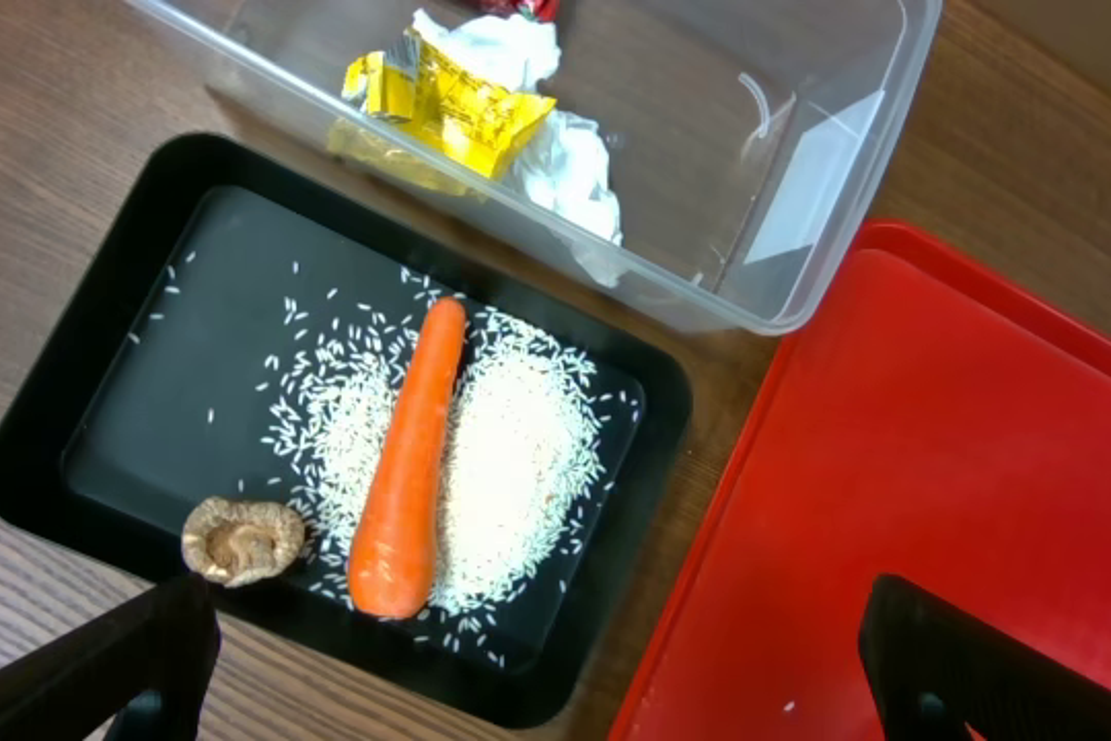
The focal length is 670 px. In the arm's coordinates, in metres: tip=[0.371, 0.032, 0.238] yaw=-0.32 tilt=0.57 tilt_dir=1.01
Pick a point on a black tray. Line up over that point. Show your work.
Black tray: pixel (112, 453)
Spot straight below the gripper: (464, 484)
Offset right in the picture: about -0.167 m
Offset up in the picture: about 0.013 m
Picture right, in the arm's axes = (cos(yaw), sin(yaw)) = (cos(-0.32), sin(-0.32)) = (0.949, -0.315)
Picture up, in the arm's axes = (-sin(yaw), cos(yaw)) = (0.315, 0.949)
Move = offset right * picture right + offset up * picture up = -0.167 * (0.949, -0.315) + 0.013 * (0.315, 0.949) = (-0.154, 0.065) m
New position = tip + move = (0.371, 0.032) + (-0.154, 0.065) = (0.217, 0.097) m
Length of the move = sqrt((-0.154)^2 + 0.065^2) = 0.167 m
Lined up to begin with (within 0.02 m)? 0.167 >= 0.02, so no
